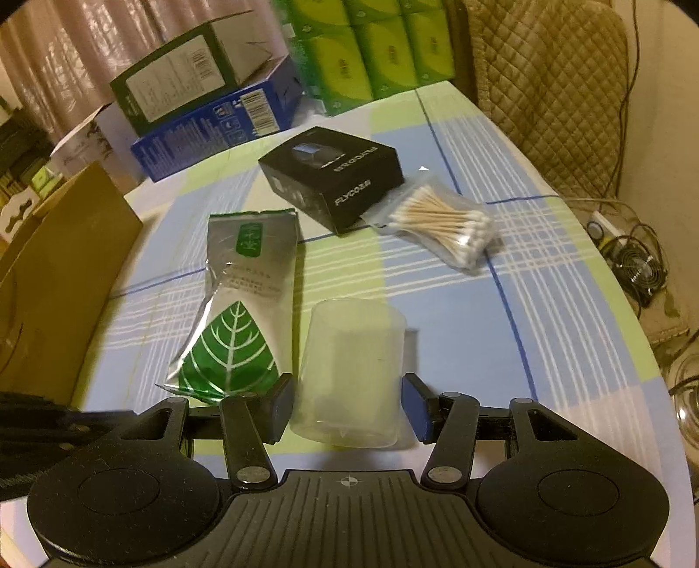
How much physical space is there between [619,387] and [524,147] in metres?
0.604

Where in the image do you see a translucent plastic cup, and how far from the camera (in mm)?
[349, 371], 132 mm

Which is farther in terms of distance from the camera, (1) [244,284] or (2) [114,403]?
(2) [114,403]

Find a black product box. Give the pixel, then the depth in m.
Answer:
(332, 175), 0.246 m

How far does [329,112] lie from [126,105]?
0.340 meters

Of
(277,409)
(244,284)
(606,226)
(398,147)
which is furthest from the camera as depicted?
(606,226)

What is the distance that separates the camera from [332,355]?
13.5 cm

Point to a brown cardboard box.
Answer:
[65,284]

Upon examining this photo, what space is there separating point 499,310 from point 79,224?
43.4cm

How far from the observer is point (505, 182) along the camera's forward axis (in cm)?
26.0

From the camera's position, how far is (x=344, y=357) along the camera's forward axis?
134 millimetres

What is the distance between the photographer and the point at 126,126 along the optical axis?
469mm

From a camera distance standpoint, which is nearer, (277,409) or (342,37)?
(277,409)

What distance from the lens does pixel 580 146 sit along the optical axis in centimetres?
53.3

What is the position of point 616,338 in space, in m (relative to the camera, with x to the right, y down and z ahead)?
(0.167, 0.023, 0.152)

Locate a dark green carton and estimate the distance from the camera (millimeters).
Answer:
(183,84), 362 millimeters

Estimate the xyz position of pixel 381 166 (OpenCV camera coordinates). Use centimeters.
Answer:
(2.7, -11.2, 25.2)

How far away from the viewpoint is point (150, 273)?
1.062 feet

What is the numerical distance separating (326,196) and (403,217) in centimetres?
6.1

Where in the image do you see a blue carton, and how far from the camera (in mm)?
(210,126), 426 mm

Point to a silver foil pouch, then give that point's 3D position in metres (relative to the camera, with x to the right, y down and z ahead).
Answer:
(245, 306), at (-0.064, 0.003, 0.197)

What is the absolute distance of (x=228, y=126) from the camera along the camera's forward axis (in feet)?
1.408

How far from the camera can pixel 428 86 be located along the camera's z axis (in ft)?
1.433
